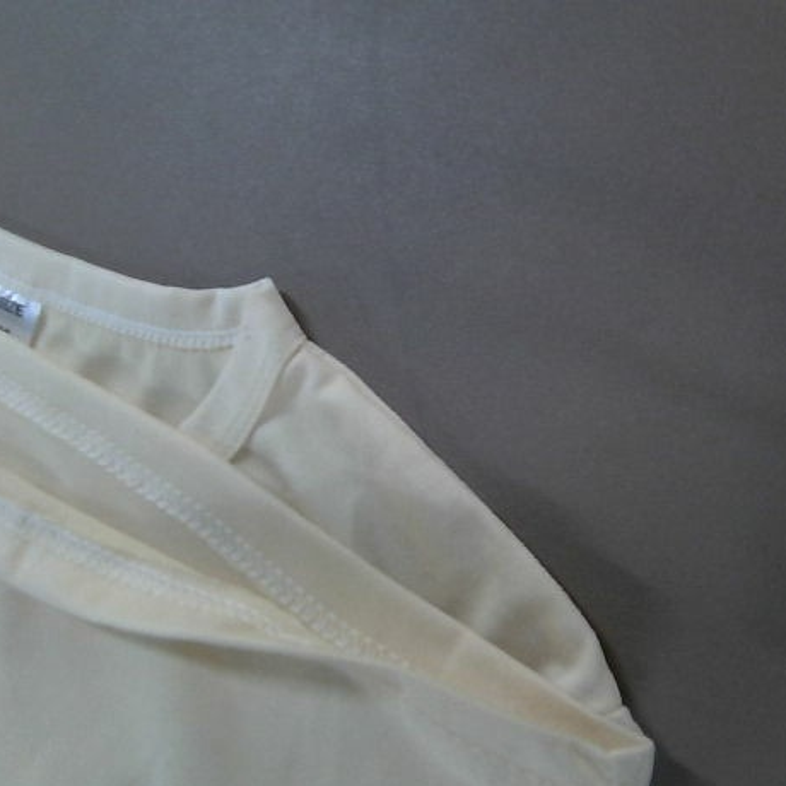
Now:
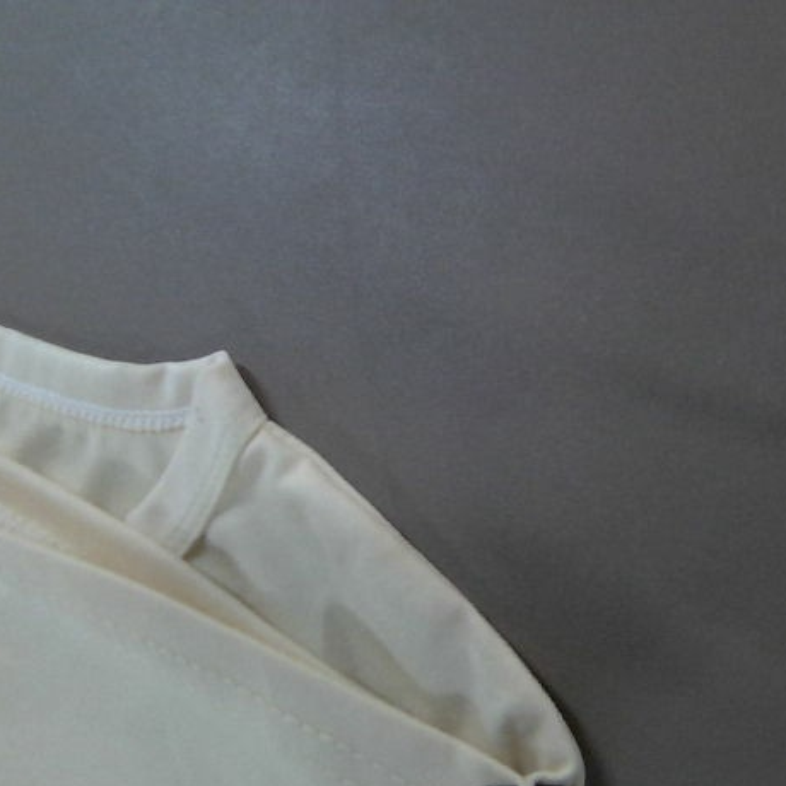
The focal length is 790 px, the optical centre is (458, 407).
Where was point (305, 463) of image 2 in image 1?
[340, 379]
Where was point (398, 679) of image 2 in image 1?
[420, 568]
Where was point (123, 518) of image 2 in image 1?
[177, 426]
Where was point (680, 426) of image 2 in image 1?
[676, 348]
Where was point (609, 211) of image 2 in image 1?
[618, 154]
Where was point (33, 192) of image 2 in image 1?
[93, 132]
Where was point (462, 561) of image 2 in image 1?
[478, 466]
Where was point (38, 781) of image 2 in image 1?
[98, 658]
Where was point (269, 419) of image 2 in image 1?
[308, 339]
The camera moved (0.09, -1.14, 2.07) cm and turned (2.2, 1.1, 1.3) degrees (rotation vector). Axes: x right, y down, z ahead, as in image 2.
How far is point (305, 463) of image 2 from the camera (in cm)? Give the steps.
Same point in image 1: (340, 379)
Lens distortion: small
Corrected for the turn = (340, 379) rotated by (-2.2, -1.1, -1.3) degrees = (324, 412)
Shift in y = 412 - 463 = -51 px
Pixels from centre = 412 - 407 = 5 px
Depth = (focal length * move down - pixels from centre * move ahead) / shift = (790 * (-1.14) - 5 * 2.07) / (-51) = (-900.6 - 10.35) / (-51) = -910.95 / (-51) = 17.9 cm
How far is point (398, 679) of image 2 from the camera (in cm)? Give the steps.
Same point in image 1: (420, 568)
Lens distortion: small
Corrected for the turn = (420, 568) rotated by (-2.2, -1.1, -1.3) degrees = (408, 601)
Shift in y = 601 - 679 = -78 px
Pixels from centre = 601 - 407 = 194 px
Depth = (focal length * move down - pixels from centre * move ahead) / shift = (790 * (-1.14) - 194 * 2.07) / (-78) = (-900.6 - 401.58) / (-78) = -1302.18 / (-78) = 16.7 cm
